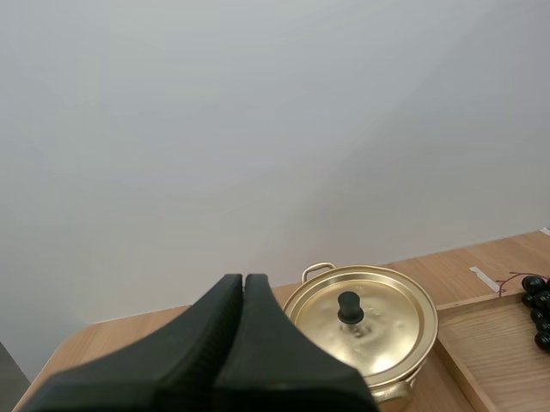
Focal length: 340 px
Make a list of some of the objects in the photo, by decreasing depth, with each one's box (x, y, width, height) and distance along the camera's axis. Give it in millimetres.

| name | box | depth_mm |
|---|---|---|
| wooden tray | [435, 291, 115, 121] | 372 |
| gold pot with lid | [284, 263, 154, 149] | 343 |

